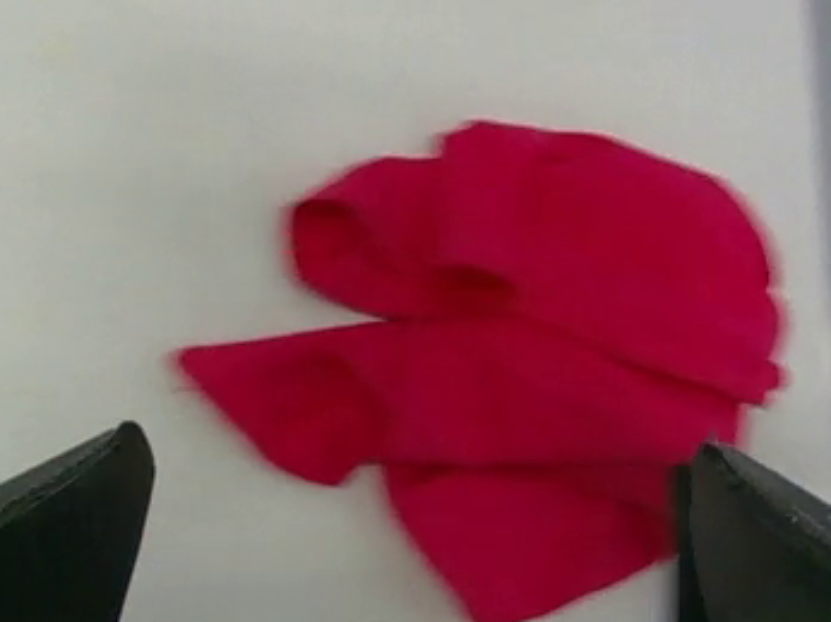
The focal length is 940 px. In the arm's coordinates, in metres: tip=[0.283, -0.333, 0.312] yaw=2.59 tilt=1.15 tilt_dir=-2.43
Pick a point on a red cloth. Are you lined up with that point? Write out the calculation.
Red cloth: pixel (568, 282)
Going straight down, the gripper lands at: (62, 487)
Error right in the picture ≈ 0.229 m
Error up in the picture ≈ 0.109 m
Picture right, in the arm's axes = (cos(yaw), sin(yaw)) = (cos(2.59), sin(2.59)) = (-0.852, 0.524)
Picture up, in the arm's axes = (-sin(yaw), cos(yaw)) = (-0.524, -0.852)
Move = error right * picture right + error up * picture up = 0.229 * (-0.852, 0.524) + 0.109 * (-0.524, -0.852) = (-0.252, 0.027) m
Target = tip + move = (0.283, -0.333) + (-0.252, 0.027) = (0.031, -0.306) m
Length of the move = sqrt((-0.252)^2 + 0.027^2) = 0.253 m
Lined up (within 0.02 m)? 0.253 >= 0.02, so no
